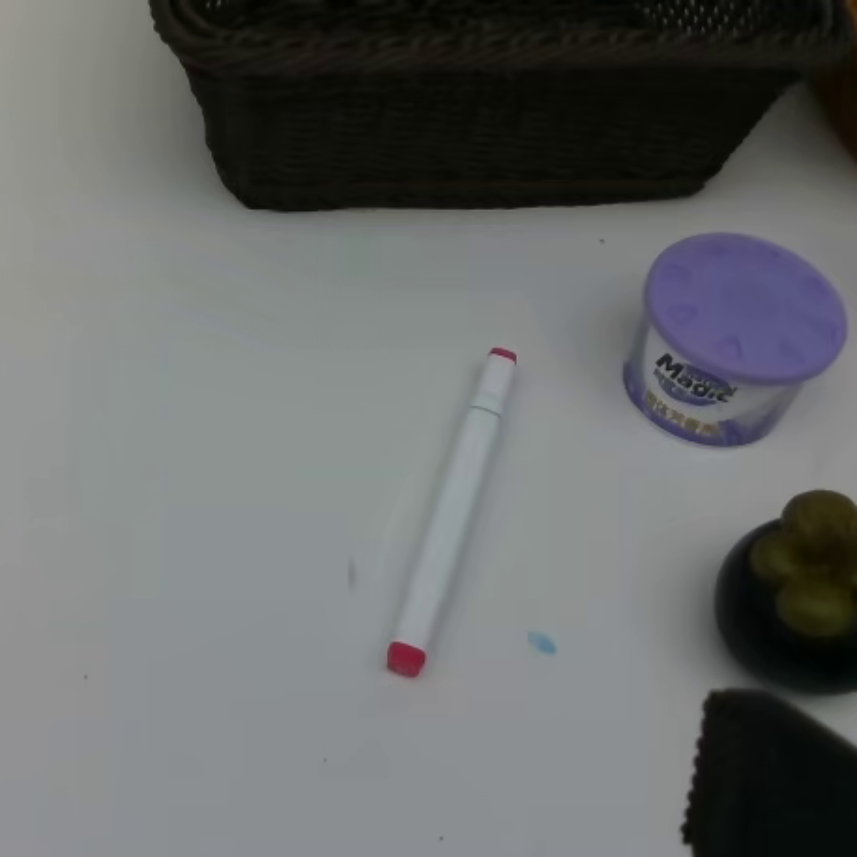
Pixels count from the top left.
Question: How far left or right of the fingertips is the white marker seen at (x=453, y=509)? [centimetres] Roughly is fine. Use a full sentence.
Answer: Centering the tool tip on the white marker seen at (x=453, y=509) calls for a sideways translation of 7 cm right.

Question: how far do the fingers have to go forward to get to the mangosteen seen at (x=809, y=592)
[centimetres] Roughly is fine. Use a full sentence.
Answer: Measured along the approach axis, the fingertips are short of the mangosteen seen at (x=809, y=592) by 31 cm.

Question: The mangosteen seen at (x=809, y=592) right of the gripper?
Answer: Yes.

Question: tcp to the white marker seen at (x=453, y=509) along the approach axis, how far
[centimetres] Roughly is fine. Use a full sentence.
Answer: Along the gripper's pointing direction, the white marker seen at (x=453, y=509) lies ahead of the fingertips by 39 cm.

